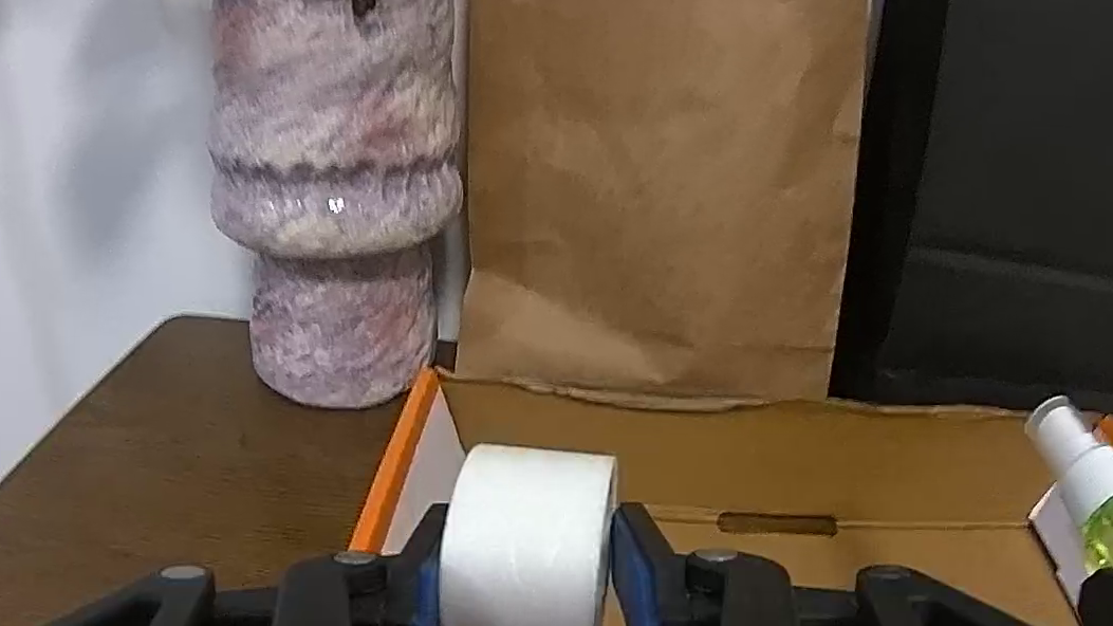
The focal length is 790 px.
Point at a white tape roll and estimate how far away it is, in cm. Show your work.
Position in the image: (527, 516)
Opposite edges: (441, 554), (605, 575)
Size in pixels = sqrt((605 - 441)**2 + (575 - 554)**2) = 165 px
Actual size ~ 2.6 cm
Depth = focal length * actual size / size in pixels = 790 * 2.6 / 165 = 12.4 cm
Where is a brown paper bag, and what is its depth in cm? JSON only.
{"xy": [668, 72], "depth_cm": 37.5}
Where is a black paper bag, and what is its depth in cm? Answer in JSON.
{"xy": [1091, 91], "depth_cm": 29.7}
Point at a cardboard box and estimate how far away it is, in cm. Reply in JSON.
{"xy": [833, 488], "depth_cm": 34.7}
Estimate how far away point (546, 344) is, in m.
0.436
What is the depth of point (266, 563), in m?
0.319
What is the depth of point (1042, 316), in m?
0.346
